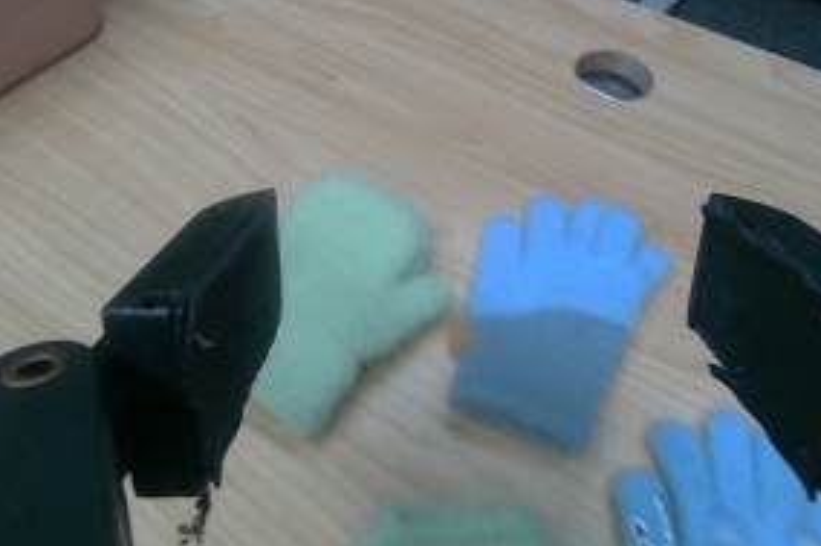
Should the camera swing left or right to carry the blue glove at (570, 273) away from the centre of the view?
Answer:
left
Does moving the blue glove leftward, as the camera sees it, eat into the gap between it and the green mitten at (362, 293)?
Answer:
yes
